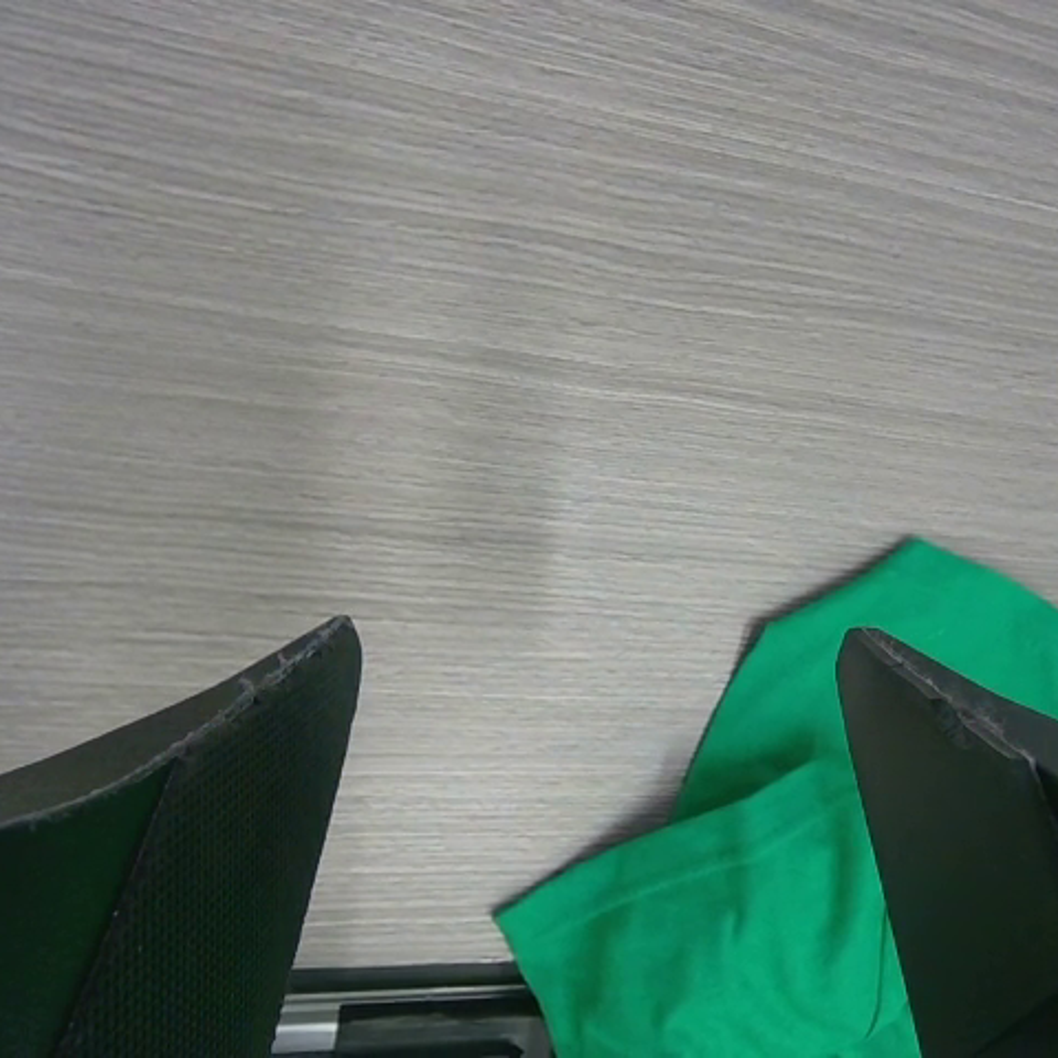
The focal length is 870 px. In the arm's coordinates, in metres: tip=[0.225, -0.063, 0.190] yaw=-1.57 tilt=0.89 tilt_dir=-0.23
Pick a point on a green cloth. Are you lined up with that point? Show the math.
Green cloth: pixel (728, 935)
Going straight down, the gripper lands at: (483, 572)
Gap right in the picture ≈ 0.082 m
Gap up in the picture ≈ -0.131 m
Picture right, in the arm's axes = (cos(yaw), sin(yaw)) = (cos(-1.57), sin(-1.57)) = (0.001, -1.000)
Picture up, in the arm's axes = (-sin(yaw), cos(yaw)) = (1.000, 0.001)
Move = gap right × picture right + gap up × picture up = 0.082 × (0.001, -1.000) + (-0.131) × (1.000, 0.001) = (-0.131, -0.082) m
Goal = tip + move = (0.225, -0.063) + (-0.131, -0.082) = (0.094, -0.145) m
Distance to move = √((-0.131)² + (-0.082)²) = 0.155 m
Lined up (within 0.02 m)? 0.155 ≥ 0.02, so no
